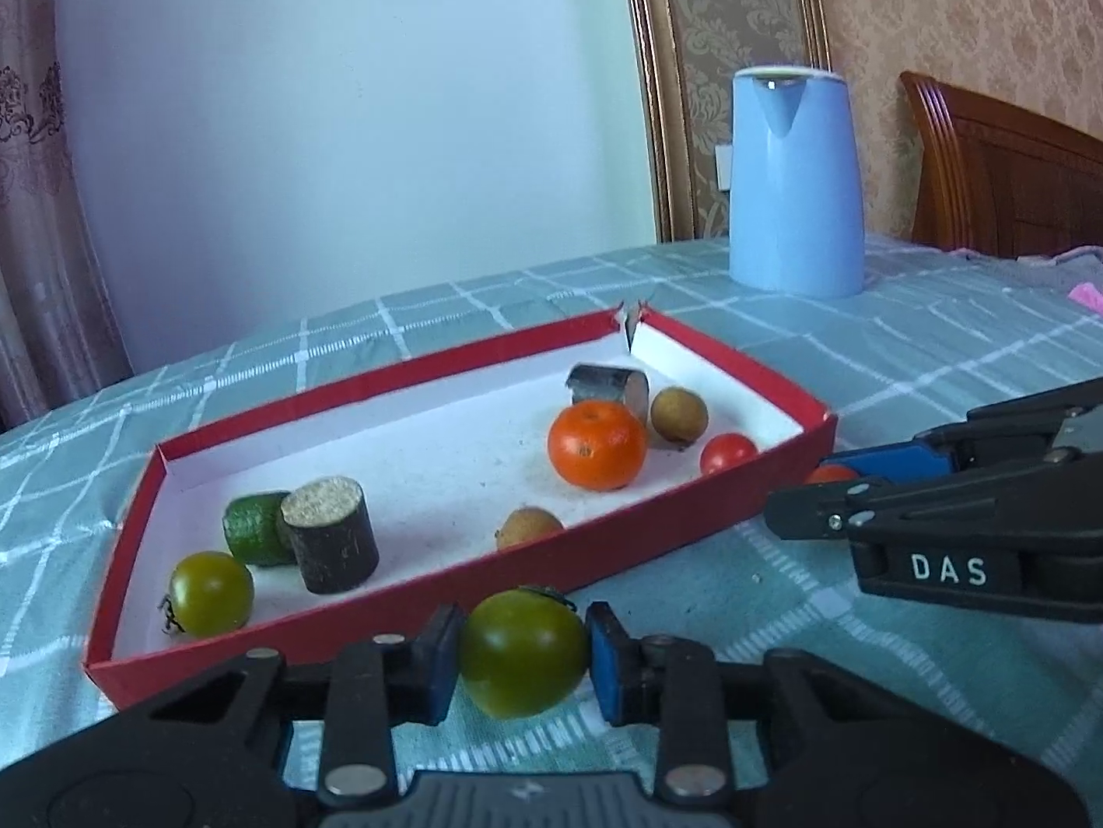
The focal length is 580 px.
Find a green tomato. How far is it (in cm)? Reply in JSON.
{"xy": [522, 652], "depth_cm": 13.2}
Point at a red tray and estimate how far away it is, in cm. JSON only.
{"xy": [388, 604], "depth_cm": 17.4}
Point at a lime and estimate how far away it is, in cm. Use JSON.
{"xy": [211, 594], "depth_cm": 19.0}
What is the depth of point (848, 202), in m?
0.46
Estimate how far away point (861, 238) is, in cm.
48.5
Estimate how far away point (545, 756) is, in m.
0.15
